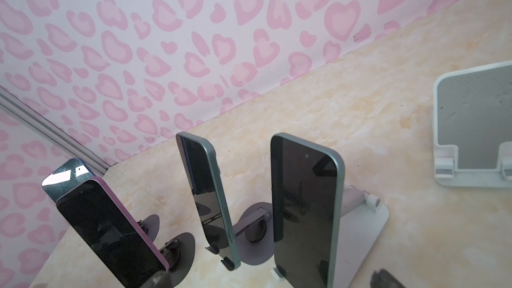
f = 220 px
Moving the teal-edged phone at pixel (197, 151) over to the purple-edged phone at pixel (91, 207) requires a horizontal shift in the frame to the left.
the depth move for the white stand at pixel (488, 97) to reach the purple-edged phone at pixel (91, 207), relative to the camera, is farther
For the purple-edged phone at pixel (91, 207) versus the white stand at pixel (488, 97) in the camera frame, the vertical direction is down.
